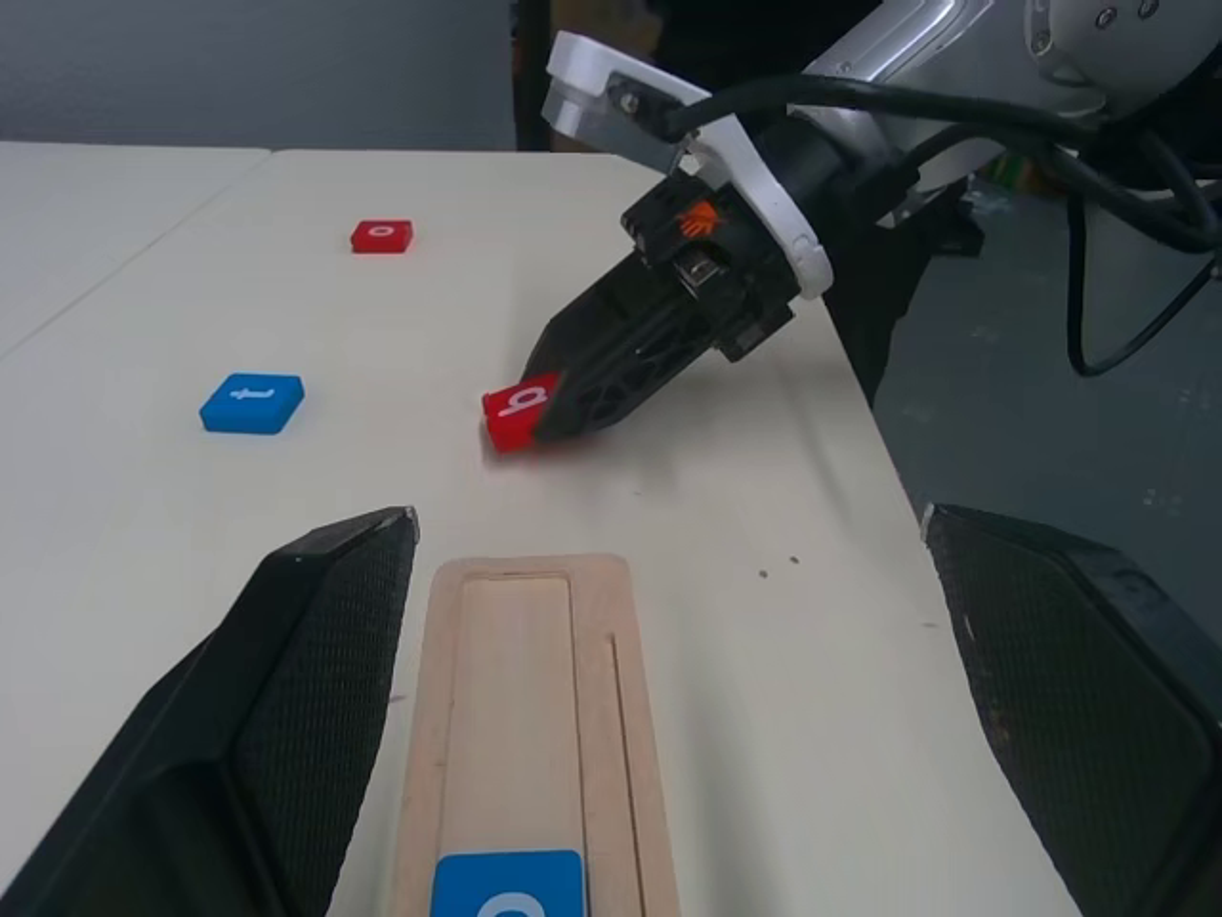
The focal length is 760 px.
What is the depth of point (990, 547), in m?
0.09
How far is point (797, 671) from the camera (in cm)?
23.2
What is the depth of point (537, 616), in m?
0.25
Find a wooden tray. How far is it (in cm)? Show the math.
Pixel: (531, 755)
Opposite edges: (411, 736), (652, 736)
Size in pixels = 652 - 411 = 241 px
Physical size ≈ 6.7 cm
Distance = focal length * physical size / size in pixels = 760 * 6.7 / 241 = 21.1 cm
